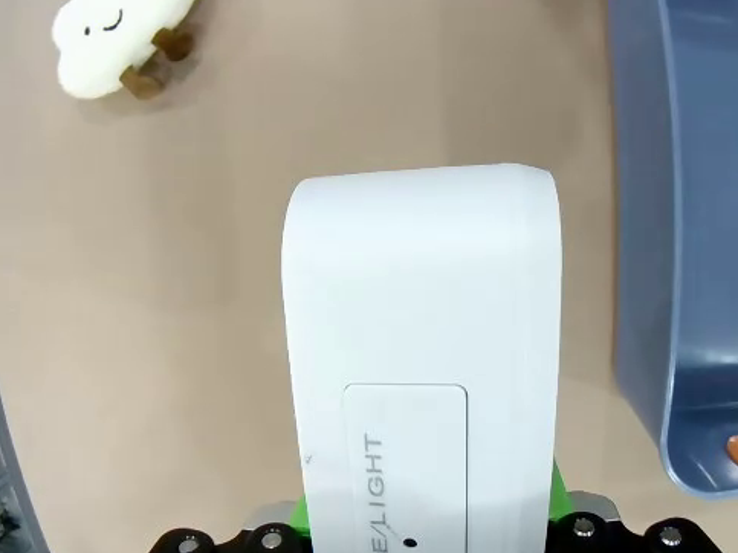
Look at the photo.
- camera depth of the surface at (9,67) (centimetres): 30.6
- farther from viewpoint the cloud-shaped plush near (123,34) vs the surface at (407,491): cloud-shaped plush near (123,34)
- the bare basket near (734,210) range from camera (centimetres): 26.9
- d(the cloud-shaped plush near (123,34), the surface at (9,67)) (centimetres): 12.4
- lens-to-surface at (106,187) distance (centimetres): 31.1
- measured depth of the surface at (644,339) (centimetres): 23.4
- closest to lens, the surface at (630,199) or the surface at (475,433): surface at (475,433)
